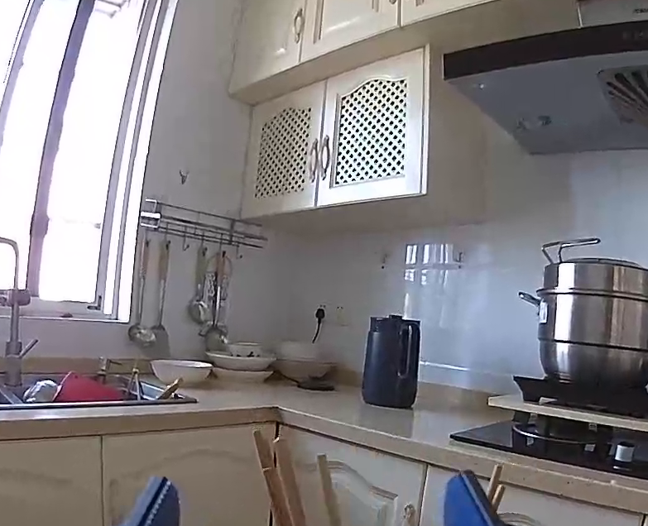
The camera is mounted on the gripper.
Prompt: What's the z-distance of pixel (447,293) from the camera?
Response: About 1.57 m.

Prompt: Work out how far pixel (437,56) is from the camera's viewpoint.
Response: About 1.32 m.

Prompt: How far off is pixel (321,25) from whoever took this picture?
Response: About 1.48 m.

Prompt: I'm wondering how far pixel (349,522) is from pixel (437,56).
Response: About 1.20 m.

